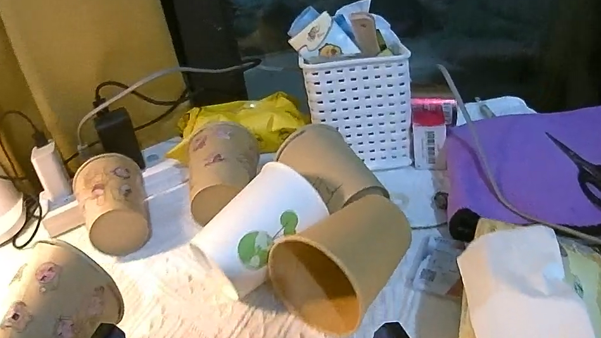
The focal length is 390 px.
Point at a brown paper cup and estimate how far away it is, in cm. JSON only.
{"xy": [361, 254], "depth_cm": 20.7}
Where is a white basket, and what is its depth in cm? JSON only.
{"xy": [361, 97], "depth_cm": 32.5}
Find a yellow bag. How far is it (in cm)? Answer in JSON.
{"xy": [273, 117], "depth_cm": 37.2}
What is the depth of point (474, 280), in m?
0.182
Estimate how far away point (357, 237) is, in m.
0.215
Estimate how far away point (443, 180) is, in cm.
33.0
